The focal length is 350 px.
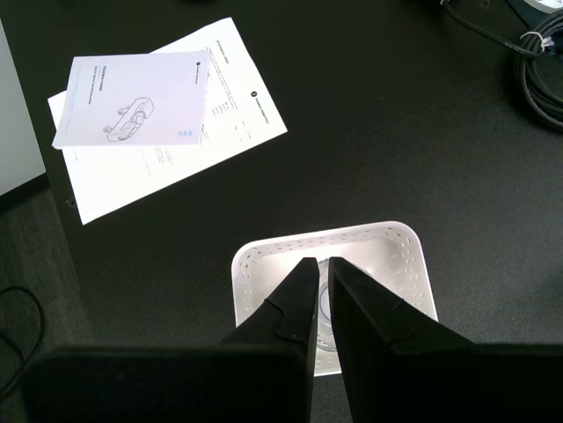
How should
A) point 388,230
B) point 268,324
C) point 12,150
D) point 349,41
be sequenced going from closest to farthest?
point 268,324 < point 388,230 < point 349,41 < point 12,150

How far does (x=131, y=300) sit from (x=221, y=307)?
0.11m

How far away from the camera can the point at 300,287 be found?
80mm

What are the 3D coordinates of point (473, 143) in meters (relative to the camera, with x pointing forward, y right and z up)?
(0.422, 0.227, 0.085)

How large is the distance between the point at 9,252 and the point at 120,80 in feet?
4.58

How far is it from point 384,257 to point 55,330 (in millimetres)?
1463

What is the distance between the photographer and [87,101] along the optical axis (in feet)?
1.59

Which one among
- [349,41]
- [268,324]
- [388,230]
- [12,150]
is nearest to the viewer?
[268,324]

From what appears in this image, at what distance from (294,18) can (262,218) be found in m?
0.30

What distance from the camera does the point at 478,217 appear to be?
0.40 metres

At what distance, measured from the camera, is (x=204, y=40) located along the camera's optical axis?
1.625 ft

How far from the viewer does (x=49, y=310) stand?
136.4 centimetres

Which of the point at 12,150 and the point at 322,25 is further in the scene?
the point at 12,150

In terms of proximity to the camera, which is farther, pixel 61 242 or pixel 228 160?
pixel 61 242

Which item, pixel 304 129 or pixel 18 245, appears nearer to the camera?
pixel 304 129

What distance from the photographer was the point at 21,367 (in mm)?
1321

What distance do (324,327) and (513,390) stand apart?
35.6 centimetres

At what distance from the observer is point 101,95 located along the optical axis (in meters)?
0.48

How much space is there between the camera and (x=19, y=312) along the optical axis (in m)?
1.38

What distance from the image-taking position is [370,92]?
0.45 metres

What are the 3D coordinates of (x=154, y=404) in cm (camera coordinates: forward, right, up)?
(3.5, -1.4, -2.0)

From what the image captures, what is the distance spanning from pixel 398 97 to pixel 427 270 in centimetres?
22.5

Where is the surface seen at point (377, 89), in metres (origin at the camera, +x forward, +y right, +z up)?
(0.452, 0.116, 0.162)
